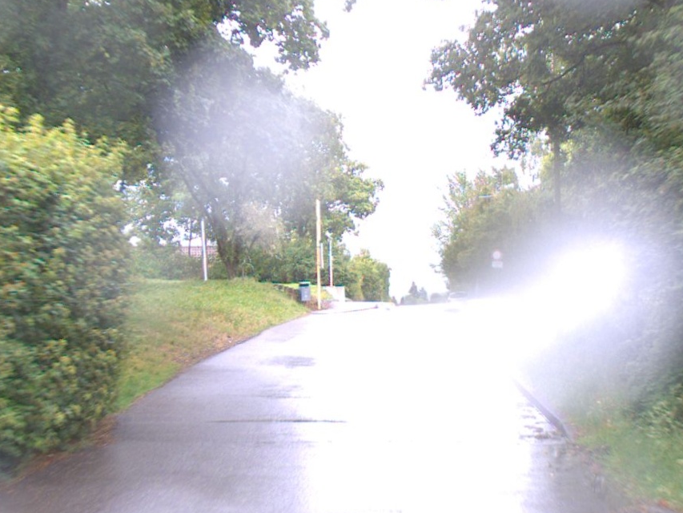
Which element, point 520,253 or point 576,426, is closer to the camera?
point 576,426

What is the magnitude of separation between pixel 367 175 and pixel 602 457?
53.1 m

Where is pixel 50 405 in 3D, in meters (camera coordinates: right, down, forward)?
(-2.13, 1.04, 9.54)

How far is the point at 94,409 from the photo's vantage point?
39.4 ft

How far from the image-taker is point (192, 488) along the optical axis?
354 inches

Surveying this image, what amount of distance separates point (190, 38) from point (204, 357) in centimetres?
564

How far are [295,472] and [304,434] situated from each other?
2204 millimetres

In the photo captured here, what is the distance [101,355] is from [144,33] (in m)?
6.40

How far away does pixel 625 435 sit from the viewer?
10.9 m

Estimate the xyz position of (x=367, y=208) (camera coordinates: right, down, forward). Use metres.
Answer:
(1.27, -2.16, 61.66)

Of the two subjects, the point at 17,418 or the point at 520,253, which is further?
the point at 520,253

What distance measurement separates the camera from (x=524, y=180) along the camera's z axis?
69355mm

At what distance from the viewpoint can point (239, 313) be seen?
1220 inches

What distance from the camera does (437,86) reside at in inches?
710

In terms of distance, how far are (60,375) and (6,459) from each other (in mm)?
1579

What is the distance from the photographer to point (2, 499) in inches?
337

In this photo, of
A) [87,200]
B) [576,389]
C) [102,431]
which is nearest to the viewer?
[87,200]

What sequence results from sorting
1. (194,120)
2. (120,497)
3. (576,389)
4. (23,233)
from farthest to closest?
(194,120) > (576,389) > (23,233) > (120,497)

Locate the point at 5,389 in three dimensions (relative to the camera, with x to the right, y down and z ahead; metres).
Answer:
(-2.35, 0.89, 9.10)

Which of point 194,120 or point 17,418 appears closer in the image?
point 17,418

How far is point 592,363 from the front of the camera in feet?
54.6

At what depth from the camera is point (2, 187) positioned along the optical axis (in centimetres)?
925

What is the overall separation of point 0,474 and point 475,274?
7036 cm
